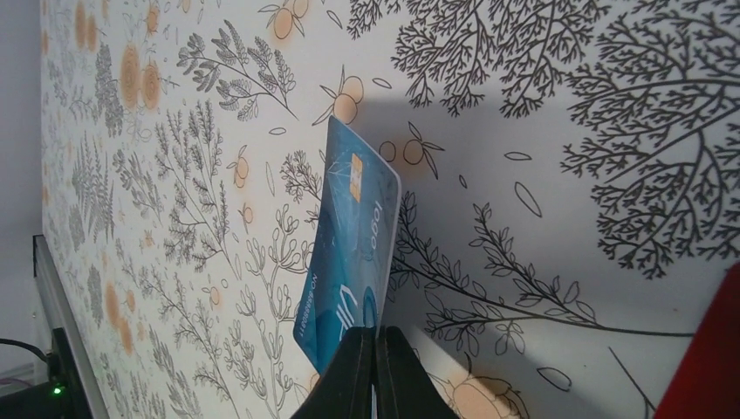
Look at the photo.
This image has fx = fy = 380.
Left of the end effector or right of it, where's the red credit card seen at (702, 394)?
I'd say right.

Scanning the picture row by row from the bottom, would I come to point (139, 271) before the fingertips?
No.

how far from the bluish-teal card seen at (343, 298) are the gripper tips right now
Close to 20mm.

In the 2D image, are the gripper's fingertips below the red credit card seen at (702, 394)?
No.

